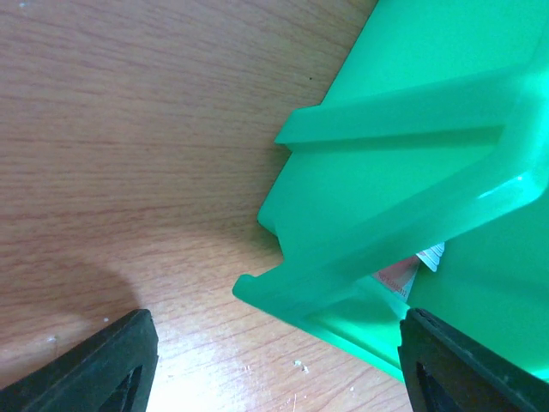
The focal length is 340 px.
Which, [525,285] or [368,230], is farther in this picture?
[525,285]

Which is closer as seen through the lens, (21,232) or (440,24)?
(21,232)

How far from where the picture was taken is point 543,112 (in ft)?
0.18

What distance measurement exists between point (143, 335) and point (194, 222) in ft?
0.11

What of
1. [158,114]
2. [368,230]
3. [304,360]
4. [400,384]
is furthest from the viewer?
[400,384]

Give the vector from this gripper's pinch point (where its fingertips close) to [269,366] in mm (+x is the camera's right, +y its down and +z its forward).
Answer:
(-2, 24, 29)

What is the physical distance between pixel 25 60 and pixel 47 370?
6.3cm

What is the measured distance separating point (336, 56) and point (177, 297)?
0.336 ft

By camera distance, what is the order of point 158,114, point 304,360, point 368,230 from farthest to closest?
point 304,360, point 158,114, point 368,230

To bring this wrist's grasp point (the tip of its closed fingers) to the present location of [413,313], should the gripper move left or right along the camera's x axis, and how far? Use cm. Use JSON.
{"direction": "right", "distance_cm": 3.6}

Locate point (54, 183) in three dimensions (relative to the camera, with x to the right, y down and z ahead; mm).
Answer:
(-50, -6, 77)

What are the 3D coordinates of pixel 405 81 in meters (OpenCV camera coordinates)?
(0.039, -0.037, 0.098)

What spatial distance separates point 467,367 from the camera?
0.208ft

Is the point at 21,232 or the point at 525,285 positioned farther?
the point at 525,285

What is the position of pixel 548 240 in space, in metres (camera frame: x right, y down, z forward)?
(0.116, 0.014, 0.139)

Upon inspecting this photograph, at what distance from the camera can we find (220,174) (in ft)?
0.34

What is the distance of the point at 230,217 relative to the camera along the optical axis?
10.6cm

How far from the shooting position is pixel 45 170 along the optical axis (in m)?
0.08

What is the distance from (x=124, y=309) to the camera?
91 mm

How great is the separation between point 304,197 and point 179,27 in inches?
2.27

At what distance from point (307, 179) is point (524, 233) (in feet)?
0.37

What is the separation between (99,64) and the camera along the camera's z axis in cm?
8.0

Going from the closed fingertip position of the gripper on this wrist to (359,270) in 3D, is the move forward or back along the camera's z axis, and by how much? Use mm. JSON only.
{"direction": "back", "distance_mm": 25}

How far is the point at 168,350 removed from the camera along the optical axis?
99 millimetres

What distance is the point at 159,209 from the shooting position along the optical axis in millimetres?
93

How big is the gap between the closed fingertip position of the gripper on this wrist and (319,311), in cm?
1.7
